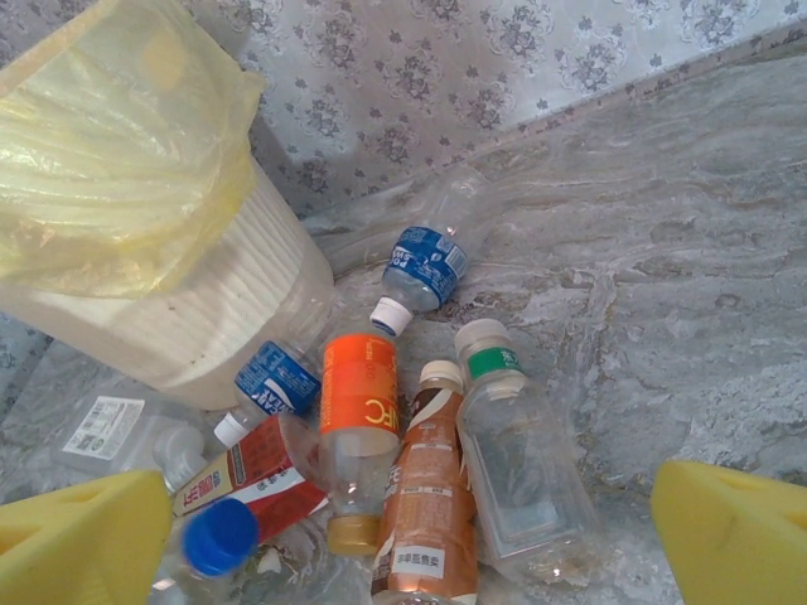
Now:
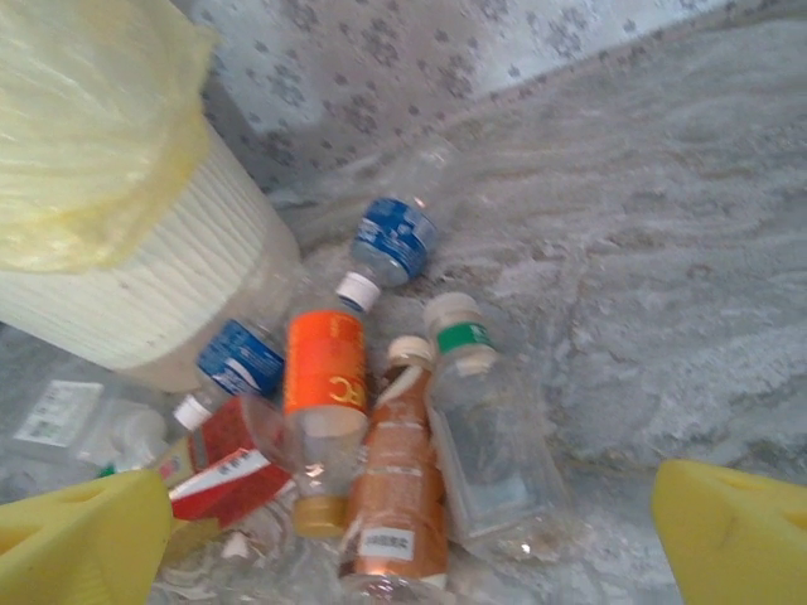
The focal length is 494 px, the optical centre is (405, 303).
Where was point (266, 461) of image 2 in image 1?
[302, 479]
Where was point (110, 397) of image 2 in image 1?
[152, 413]
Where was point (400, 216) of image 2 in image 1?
[431, 243]
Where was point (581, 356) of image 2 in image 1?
[610, 382]
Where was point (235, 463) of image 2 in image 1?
[272, 479]
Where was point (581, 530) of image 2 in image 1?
[611, 554]
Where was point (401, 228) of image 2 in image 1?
[432, 255]
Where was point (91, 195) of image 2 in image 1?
[148, 225]
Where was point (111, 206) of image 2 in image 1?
[165, 234]
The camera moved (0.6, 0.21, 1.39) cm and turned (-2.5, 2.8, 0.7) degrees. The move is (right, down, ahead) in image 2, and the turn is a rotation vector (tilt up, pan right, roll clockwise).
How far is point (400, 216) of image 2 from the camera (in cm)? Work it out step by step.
Same point in image 1: (431, 243)
Lens distortion: small
Without the rotation = (431, 243) rotated by (2.5, -2.8, -0.7) degrees = (406, 221)
Parallax in x = 406 - 400 = 6 px, too small to triangulate
Depth by eye ≈ 39.5 cm
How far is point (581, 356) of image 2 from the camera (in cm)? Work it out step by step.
Same point in image 1: (610, 382)
Lens distortion: small
Without the rotation = (610, 382) rotated by (2.5, -2.8, -0.7) degrees = (582, 356)
Parallax in x = 582 - 581 = 1 px, too small to triangulate
Depth by eye ≈ 32.7 cm
